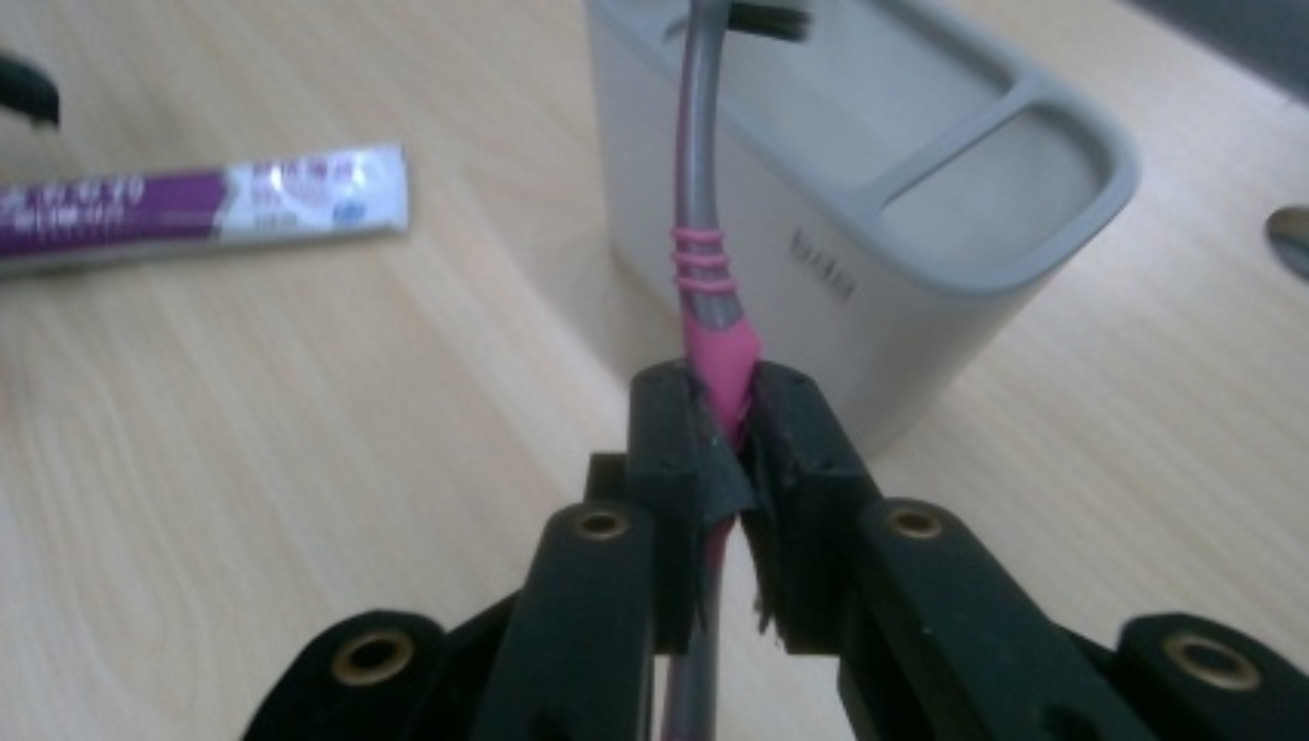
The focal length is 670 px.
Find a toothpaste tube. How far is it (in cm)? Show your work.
Pixel: (334, 192)
Edge pixels: (198, 172), (206, 248)
Span in the image = √((206 - 198)² + (248 - 172)²) = 76 px
Real span ≈ 3.0 cm
Depth = focal length × real span / span in the image = 670 × 3.0 / 76 = 26.4 cm
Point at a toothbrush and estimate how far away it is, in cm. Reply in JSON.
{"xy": [720, 338], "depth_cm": 9.5}
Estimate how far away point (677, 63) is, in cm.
16.8
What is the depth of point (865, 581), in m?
0.069
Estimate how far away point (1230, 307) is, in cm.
27.9
